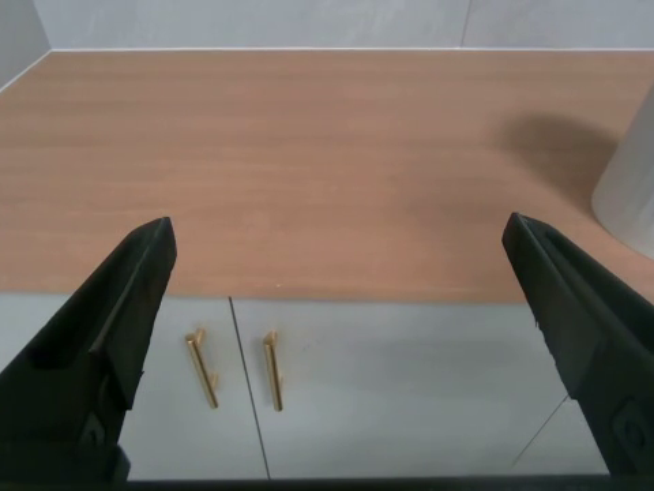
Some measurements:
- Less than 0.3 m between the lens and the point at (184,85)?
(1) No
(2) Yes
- (1)
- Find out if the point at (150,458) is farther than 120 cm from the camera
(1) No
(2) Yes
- (1)
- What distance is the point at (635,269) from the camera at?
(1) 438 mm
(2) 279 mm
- (1)
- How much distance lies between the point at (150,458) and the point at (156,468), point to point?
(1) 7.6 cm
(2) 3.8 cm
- (1)
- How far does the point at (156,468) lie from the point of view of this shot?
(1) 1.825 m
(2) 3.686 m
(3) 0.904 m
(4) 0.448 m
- (3)
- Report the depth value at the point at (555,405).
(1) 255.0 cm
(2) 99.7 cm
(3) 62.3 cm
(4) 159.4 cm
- (3)
